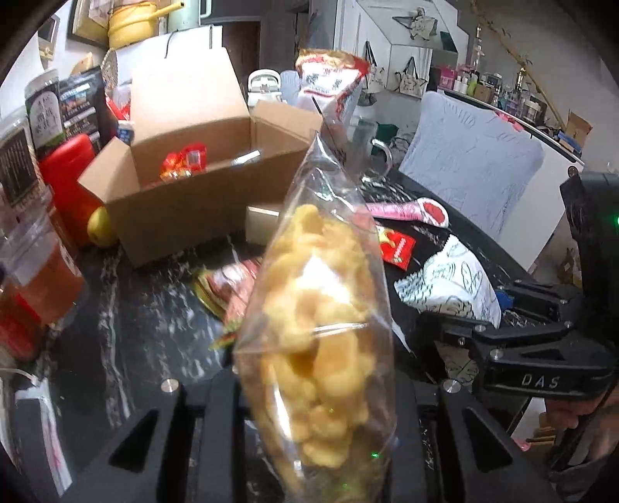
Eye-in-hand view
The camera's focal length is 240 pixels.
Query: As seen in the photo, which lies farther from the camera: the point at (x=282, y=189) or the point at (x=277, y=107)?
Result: The point at (x=277, y=107).
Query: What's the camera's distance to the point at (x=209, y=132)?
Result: 36.2 cm.
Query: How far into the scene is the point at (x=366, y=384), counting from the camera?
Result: 6.4 cm.
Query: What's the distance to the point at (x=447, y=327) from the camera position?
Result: 12.2 cm.
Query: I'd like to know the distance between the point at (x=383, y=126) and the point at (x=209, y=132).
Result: 204.2 cm.
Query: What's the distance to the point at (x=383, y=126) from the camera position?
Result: 188.7 cm.
